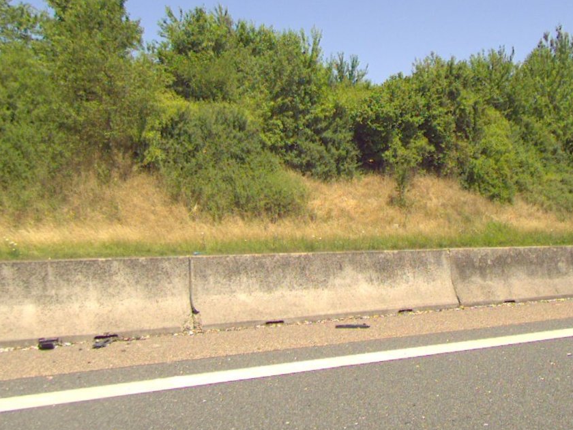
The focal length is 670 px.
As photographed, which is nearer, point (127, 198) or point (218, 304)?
point (218, 304)

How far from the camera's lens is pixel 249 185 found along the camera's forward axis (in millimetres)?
32187

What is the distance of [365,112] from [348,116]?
107cm

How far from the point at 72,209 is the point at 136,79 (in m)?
7.43

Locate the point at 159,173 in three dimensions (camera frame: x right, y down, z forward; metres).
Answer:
(-6.03, -1.91, 31.98)

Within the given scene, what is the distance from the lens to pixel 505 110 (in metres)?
49.6

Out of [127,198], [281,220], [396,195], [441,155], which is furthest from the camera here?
[441,155]

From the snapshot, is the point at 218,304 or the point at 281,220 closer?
the point at 218,304

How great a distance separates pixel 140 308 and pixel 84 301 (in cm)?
58

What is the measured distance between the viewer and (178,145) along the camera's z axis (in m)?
32.2

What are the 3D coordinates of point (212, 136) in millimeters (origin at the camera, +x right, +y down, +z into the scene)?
(-3692, -3753, 33265)

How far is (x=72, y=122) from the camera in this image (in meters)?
32.8

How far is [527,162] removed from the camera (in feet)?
152

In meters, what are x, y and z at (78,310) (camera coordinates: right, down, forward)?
(-2.15, 0.95, 7.00)

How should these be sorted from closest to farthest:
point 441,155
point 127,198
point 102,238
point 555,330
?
point 555,330, point 102,238, point 127,198, point 441,155

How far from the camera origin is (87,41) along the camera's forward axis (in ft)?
97.5

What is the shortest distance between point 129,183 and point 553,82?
35.6 metres

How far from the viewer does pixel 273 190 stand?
32695 mm

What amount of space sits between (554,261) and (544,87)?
45968mm

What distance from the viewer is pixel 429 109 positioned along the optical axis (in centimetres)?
4196

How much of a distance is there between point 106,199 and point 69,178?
1.89 meters

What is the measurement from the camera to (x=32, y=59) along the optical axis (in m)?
31.3

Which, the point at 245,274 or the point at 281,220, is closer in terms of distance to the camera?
the point at 245,274
